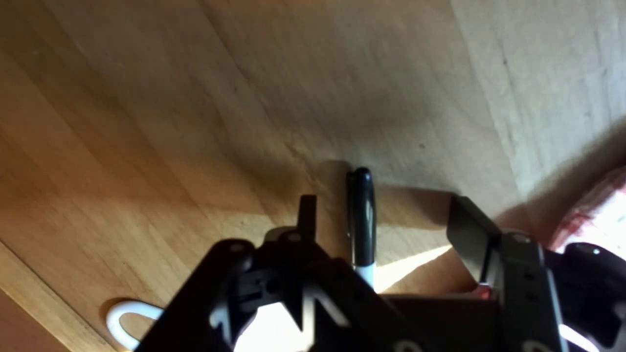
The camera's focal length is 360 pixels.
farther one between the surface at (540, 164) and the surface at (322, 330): the surface at (540, 164)
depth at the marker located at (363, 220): 17 cm
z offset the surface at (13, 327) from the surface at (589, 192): 7 cm
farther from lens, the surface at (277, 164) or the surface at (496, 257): the surface at (277, 164)
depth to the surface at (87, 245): 21 cm
